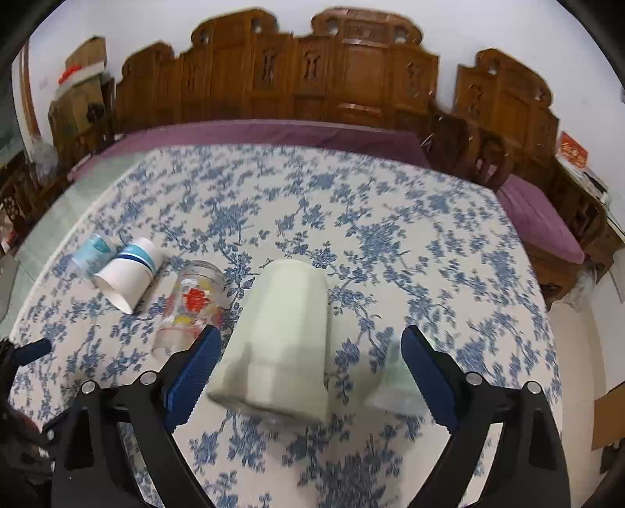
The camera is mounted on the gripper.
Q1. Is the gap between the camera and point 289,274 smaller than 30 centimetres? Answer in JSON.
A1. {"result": true}

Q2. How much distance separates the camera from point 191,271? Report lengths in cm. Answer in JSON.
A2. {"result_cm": 22.6}

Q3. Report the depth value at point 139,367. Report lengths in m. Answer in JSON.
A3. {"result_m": 0.202}

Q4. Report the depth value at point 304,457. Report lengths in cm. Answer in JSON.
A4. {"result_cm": 16.3}

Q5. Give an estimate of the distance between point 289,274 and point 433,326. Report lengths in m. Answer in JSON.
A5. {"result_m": 0.179}

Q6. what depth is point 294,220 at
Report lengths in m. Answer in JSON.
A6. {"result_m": 0.360}

